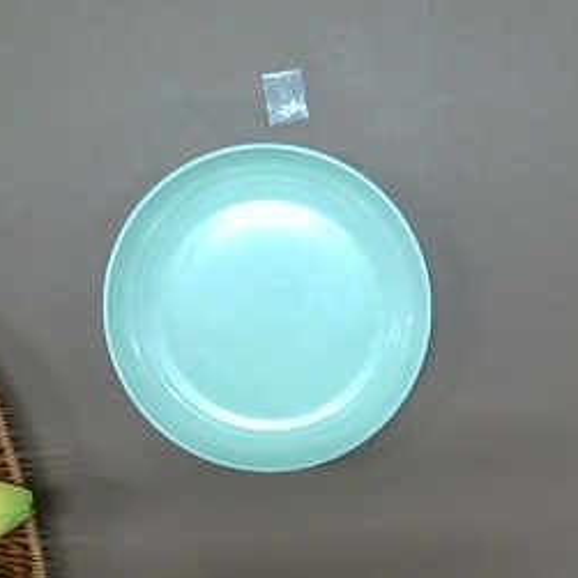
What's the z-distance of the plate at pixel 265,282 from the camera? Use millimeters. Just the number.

554

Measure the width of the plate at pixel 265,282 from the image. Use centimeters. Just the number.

19.7

